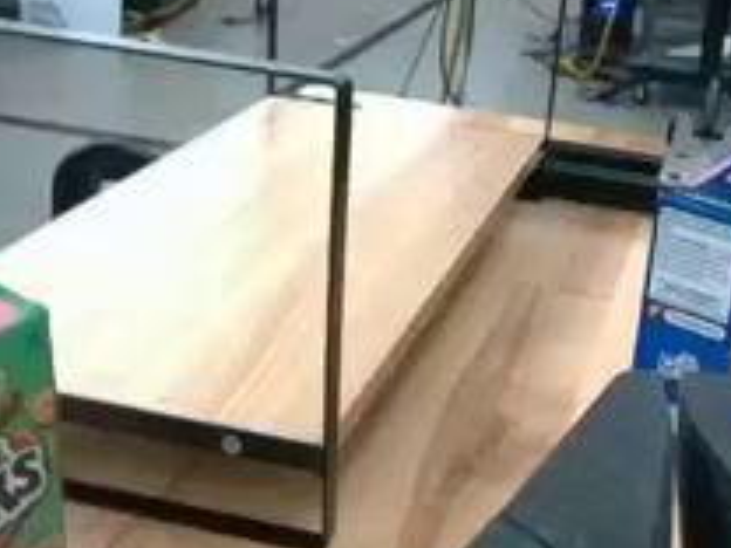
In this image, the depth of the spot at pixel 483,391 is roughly 54.0cm.
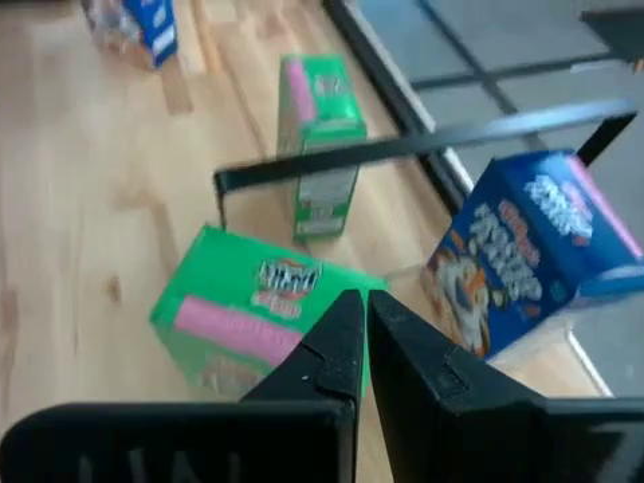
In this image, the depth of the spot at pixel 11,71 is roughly 41.3cm.
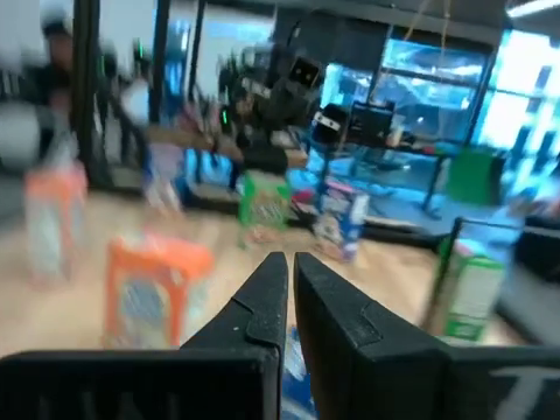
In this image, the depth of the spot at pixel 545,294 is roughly 301.7cm.
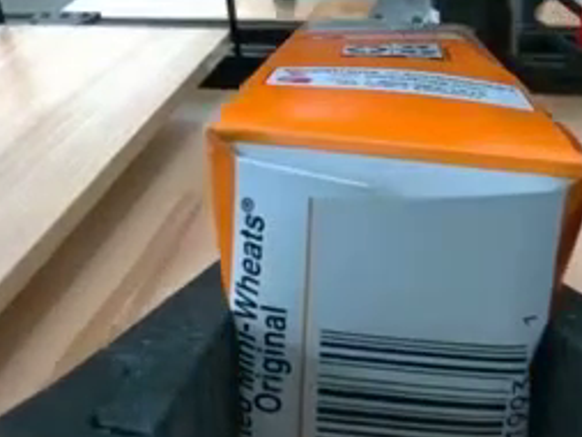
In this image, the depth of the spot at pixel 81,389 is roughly 6.8cm.
